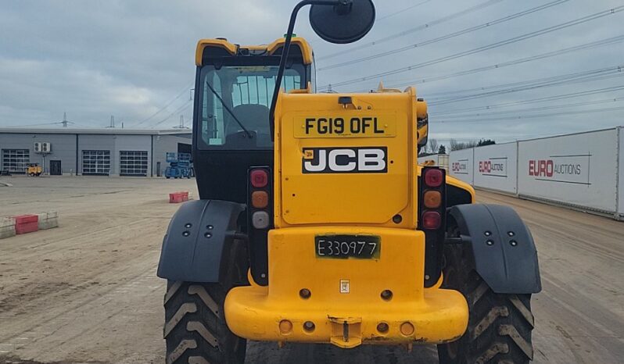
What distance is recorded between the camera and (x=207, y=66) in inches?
214

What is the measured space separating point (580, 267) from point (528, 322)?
21.7 ft

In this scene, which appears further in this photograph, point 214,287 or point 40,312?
point 40,312

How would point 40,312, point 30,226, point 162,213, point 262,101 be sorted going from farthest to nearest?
point 162,213
point 30,226
point 40,312
point 262,101

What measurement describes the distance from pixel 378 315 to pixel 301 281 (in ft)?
1.79

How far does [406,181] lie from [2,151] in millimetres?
77417

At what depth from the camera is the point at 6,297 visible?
7234mm

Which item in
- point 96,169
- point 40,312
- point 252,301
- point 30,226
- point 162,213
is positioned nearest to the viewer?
point 252,301

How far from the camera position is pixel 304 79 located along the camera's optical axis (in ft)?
18.3

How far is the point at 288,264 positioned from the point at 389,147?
41.7 inches

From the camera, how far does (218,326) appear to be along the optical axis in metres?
3.96

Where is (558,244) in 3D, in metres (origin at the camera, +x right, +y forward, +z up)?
(5.56, 12.30, -1.40)

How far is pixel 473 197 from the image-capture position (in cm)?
515

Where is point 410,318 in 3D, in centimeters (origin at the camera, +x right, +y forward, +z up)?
(61, 338, -85)

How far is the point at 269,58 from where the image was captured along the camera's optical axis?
5.49 meters

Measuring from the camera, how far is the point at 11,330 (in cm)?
578

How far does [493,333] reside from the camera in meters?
3.84

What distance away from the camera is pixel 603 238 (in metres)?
13.1

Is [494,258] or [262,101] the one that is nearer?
[494,258]

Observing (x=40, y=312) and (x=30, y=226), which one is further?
(x=30, y=226)

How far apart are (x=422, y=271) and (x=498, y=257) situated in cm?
63

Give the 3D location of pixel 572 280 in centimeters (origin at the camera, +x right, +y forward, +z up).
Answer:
(406, 851, -154)

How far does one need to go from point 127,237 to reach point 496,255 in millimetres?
11325
